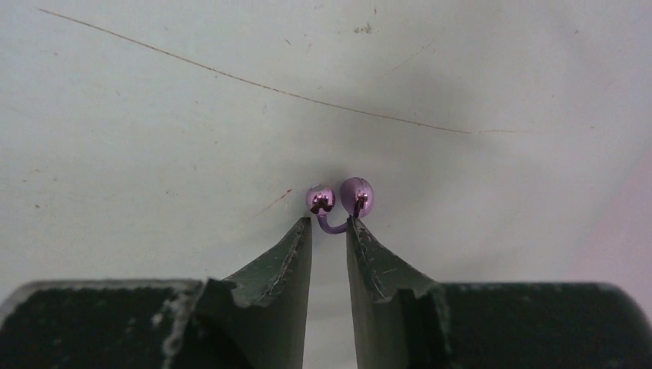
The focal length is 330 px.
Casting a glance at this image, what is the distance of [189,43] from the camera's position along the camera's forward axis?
0.094m

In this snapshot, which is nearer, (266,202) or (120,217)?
(120,217)

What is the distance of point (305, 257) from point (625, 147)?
447mm

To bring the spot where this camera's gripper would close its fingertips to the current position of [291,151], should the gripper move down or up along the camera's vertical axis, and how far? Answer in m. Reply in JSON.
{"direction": "up", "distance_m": 0.031}

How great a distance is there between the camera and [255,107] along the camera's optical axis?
0.113 m

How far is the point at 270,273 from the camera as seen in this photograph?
0.273 feet

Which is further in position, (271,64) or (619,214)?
(619,214)

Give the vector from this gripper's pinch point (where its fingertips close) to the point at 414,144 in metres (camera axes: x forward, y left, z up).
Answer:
(0.019, -0.044, 0.038)

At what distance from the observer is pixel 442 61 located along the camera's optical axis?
6.00 inches

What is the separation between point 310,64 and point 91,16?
63 millimetres

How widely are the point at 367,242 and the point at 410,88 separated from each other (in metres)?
0.079

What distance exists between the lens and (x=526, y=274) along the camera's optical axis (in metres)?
0.387

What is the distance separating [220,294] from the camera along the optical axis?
34 mm

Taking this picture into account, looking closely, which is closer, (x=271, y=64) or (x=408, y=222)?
(x=271, y=64)

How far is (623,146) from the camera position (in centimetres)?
37.1

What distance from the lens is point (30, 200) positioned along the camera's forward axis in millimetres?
90

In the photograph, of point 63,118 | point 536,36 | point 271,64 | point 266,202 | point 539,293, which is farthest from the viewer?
point 536,36

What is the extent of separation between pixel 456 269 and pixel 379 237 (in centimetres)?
11.5

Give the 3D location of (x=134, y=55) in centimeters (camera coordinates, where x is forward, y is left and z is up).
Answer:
(8.8, 5.2, 3.5)

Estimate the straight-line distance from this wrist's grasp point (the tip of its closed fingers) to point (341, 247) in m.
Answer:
0.029

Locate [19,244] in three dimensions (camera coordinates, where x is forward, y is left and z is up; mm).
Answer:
(94, 88, -17)

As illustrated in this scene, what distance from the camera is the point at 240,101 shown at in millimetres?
110

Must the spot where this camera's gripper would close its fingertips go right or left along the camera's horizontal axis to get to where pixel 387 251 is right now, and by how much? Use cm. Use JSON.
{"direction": "right", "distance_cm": 1.8}

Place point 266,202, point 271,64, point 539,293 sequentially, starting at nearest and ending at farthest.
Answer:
point 539,293 → point 271,64 → point 266,202

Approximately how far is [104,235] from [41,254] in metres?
0.016

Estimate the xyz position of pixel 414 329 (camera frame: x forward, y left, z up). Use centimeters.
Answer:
(4.1, -1.1, -1.8)

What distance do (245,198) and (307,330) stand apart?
0.105 m
